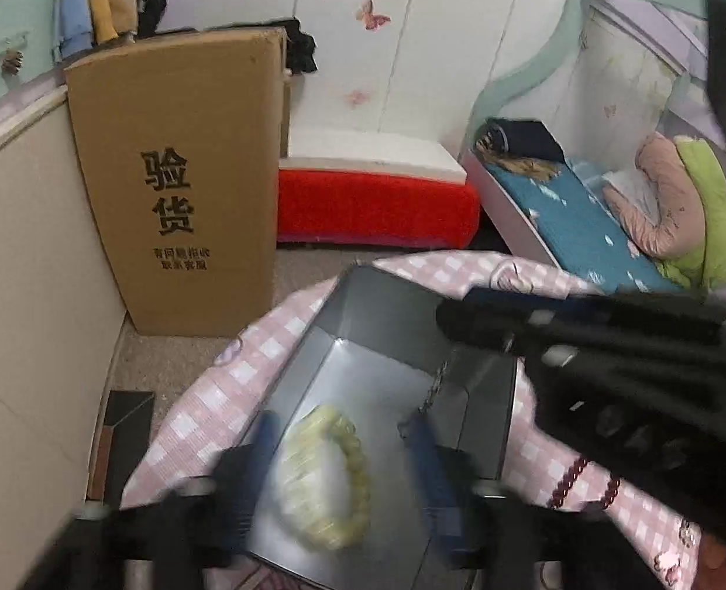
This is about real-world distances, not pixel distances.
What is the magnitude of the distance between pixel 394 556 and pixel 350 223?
1.186 m

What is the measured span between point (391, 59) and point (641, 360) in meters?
1.426

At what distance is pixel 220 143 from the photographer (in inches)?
24.73

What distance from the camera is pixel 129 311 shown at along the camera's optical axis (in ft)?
2.957

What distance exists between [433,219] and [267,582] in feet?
4.201

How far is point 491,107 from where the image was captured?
130.6 cm

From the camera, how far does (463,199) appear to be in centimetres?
125.1

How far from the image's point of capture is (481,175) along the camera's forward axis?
1.328 meters

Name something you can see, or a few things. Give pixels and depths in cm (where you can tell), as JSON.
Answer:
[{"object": "pale green bead bracelet", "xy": [326, 481]}, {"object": "grey metal box", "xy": [484, 463]}, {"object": "dark red bead bracelet", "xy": [573, 475]}, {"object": "bed", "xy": [606, 235], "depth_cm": 110.7}]

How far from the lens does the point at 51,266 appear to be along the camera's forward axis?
52.2 cm

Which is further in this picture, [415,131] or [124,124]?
[415,131]

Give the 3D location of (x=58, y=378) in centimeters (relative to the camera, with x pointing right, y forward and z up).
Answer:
(-63.3, 54.1, -15.7)

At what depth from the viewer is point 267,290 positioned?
3.098 ft

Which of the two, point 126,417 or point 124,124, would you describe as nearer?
point 124,124

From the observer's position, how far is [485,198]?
130.4 centimetres

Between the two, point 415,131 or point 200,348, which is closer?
point 200,348

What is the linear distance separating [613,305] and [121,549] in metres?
0.171

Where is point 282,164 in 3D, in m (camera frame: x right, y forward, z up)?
(-0.254, 1.097, 0.426)
